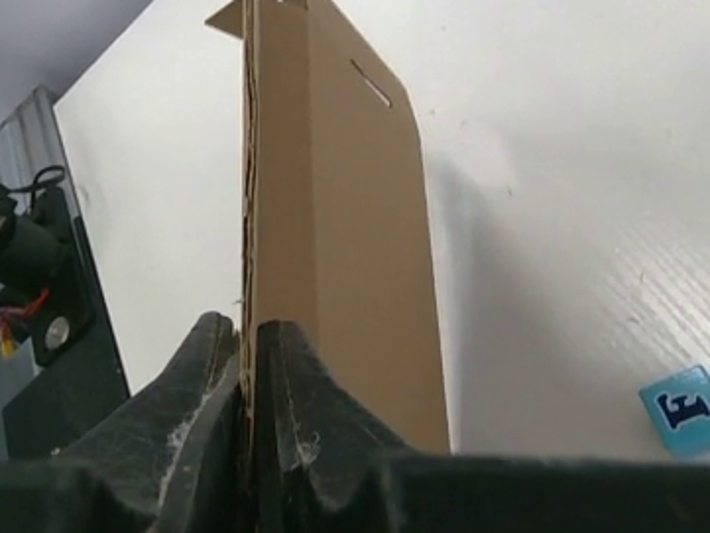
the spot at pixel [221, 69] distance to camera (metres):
0.678
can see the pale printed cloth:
no
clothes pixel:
clothes not found
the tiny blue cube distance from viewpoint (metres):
0.347
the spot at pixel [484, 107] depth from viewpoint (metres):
0.498
